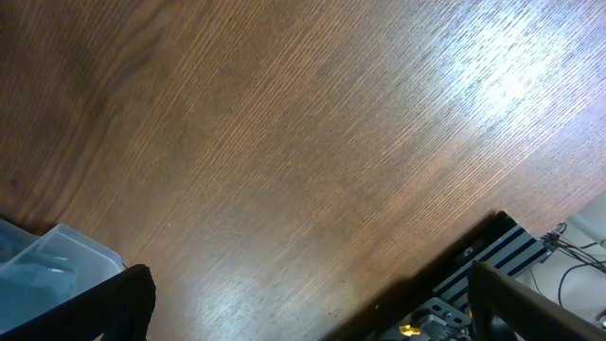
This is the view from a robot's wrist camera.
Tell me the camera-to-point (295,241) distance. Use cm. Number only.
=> 29.4
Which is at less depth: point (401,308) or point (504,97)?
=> point (504,97)
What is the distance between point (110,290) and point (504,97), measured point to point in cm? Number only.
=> 27.8
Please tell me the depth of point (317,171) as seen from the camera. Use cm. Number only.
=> 26.1
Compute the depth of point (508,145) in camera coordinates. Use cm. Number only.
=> 25.9
